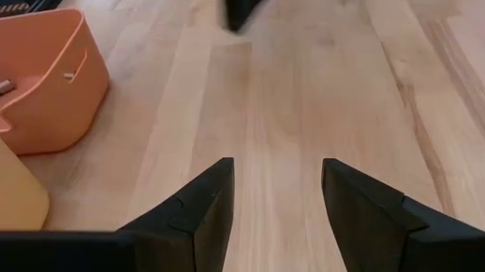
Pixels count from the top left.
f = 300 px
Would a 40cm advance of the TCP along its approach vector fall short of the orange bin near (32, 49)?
No
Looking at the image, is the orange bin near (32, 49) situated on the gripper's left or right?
Left
